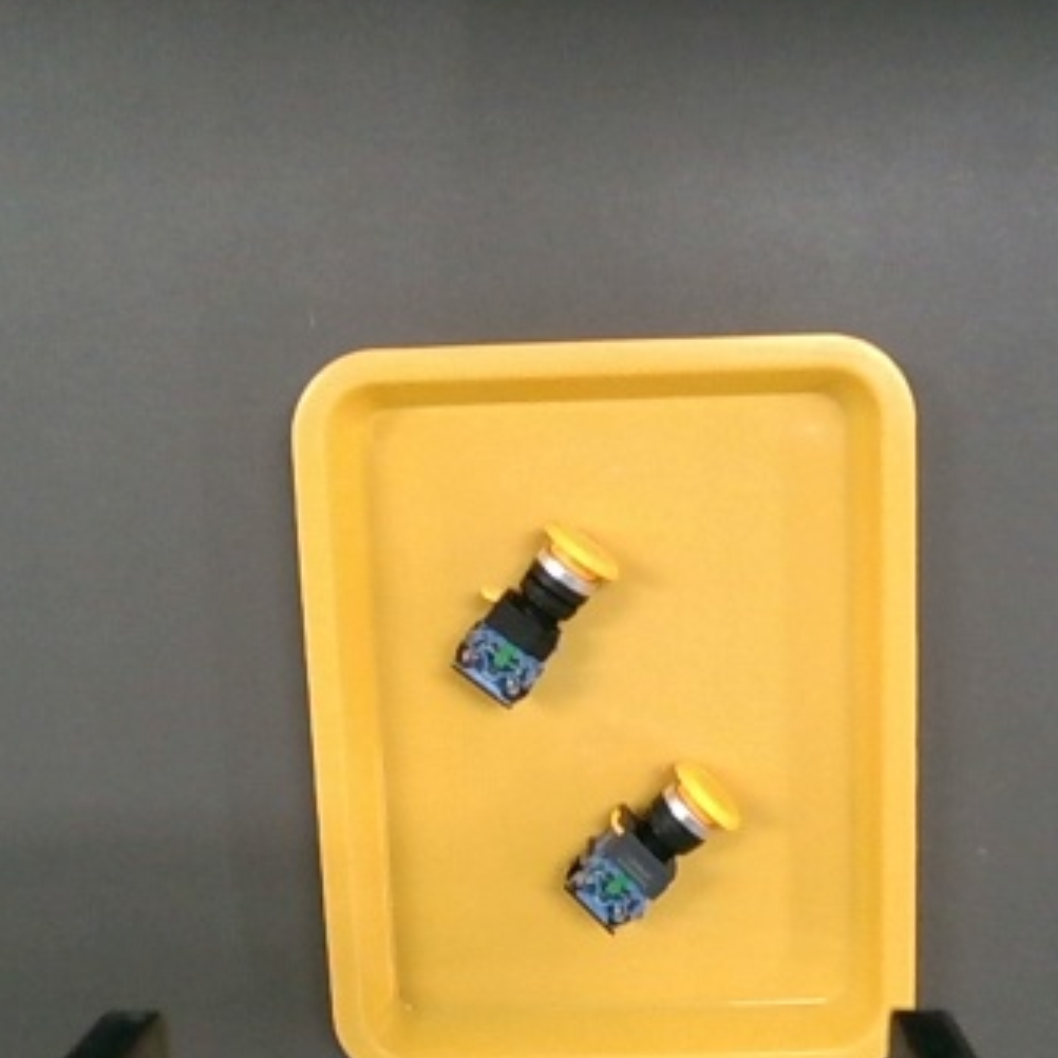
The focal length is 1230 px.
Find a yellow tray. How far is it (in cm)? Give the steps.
Position in the image: (742, 467)
Edge pixels: (312, 721), (914, 703)
Apparent span = sqrt((914 - 312)**2 + (721 - 703)**2) = 602 px
Actual span ~ 26.4 cm
Depth = focal length * actual span / apparent span = 1230 * 26.4 / 602 = 53.9 cm
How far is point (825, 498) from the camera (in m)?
0.550
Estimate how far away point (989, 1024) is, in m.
0.584
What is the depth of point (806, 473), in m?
0.549
